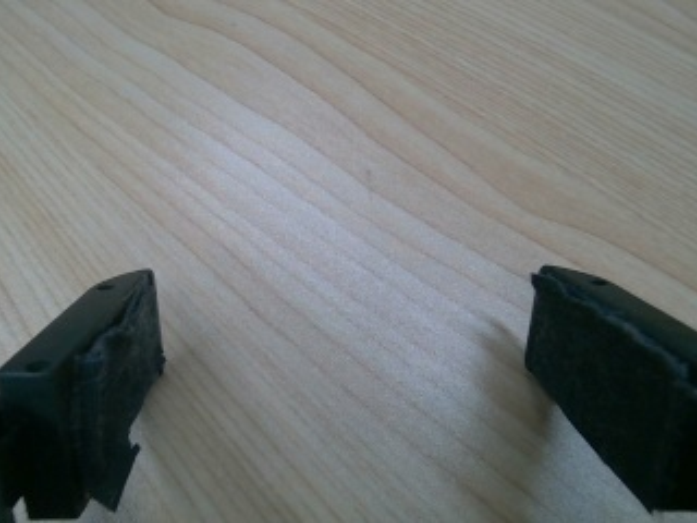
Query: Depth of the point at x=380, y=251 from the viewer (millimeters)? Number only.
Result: 118
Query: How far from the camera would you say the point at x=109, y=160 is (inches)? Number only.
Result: 4.9
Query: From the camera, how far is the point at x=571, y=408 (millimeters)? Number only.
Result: 81
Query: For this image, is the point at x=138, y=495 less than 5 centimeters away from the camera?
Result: no
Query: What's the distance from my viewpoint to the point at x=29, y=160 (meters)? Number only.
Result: 0.122
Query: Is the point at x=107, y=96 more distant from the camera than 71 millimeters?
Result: yes
